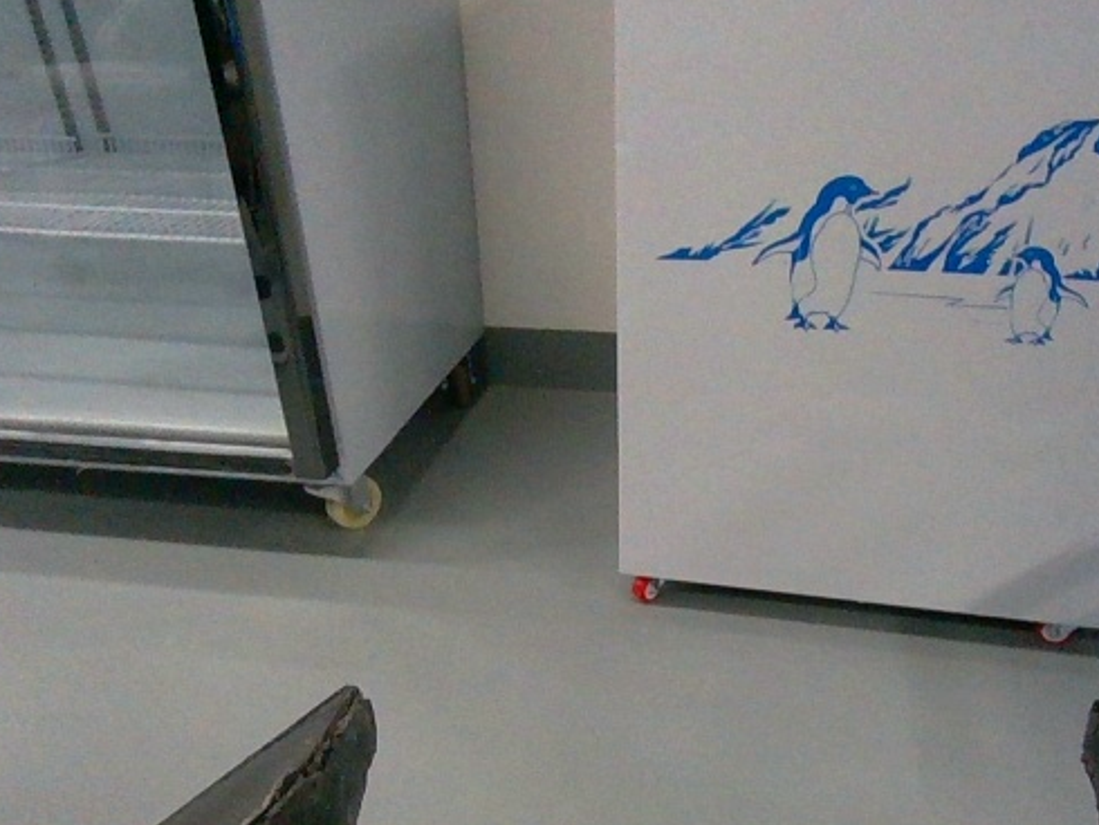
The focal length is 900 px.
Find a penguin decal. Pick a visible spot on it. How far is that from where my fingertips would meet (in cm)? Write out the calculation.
Where the fingertips would meet: at (725, 727), depth ≈ 10.2 cm
Penguin decal: at (1035, 297), depth ≈ 69.1 cm
Forward = object depth − fingertip depth = 69.1 − 10.2 = 58.9 cm
Right of the fingertips ≈ 29.2 cm
Down from the fingertips ≈ -20.9 cm
Straight-line distance = √(forward² + right² + down²) = √(58.9² + 29.2² + (-20.9)²) = 69.0 cm
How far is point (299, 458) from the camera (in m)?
0.902
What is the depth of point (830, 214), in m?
0.691
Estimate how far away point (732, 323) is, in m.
0.755
